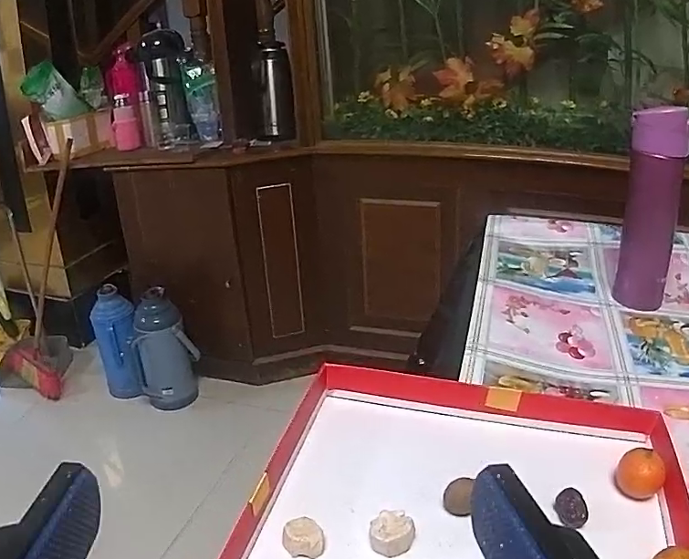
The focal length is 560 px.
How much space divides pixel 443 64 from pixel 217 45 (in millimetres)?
639

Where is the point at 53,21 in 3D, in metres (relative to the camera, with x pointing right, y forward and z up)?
(-1.038, 1.718, 0.978)

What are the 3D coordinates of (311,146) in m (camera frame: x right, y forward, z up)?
(-0.088, 1.553, 0.375)

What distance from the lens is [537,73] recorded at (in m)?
1.369

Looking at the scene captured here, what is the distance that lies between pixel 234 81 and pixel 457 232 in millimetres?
766

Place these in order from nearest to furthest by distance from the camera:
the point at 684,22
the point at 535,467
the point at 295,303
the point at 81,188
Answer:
the point at 535,467, the point at 684,22, the point at 295,303, the point at 81,188

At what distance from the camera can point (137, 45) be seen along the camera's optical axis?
1.685 metres

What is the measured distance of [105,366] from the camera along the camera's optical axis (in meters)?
1.677

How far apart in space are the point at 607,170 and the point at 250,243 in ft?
3.284

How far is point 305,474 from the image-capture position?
0.341m

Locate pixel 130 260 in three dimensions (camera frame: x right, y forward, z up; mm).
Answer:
(-685, 1725, 68)

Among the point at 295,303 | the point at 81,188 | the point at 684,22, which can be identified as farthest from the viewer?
the point at 81,188

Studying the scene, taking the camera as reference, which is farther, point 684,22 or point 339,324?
point 339,324

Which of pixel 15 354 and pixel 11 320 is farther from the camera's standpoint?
pixel 11 320

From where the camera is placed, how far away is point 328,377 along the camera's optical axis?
41.0 centimetres

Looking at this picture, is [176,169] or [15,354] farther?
[15,354]

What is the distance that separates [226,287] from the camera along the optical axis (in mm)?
1642

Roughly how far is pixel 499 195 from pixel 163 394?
3.751 feet

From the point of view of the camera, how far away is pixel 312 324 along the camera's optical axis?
1.778 meters

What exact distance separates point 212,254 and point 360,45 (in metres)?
0.740

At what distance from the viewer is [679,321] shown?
54.1 cm

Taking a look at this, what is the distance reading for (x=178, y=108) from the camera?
1700 millimetres

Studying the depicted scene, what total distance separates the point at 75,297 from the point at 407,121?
1.371 meters
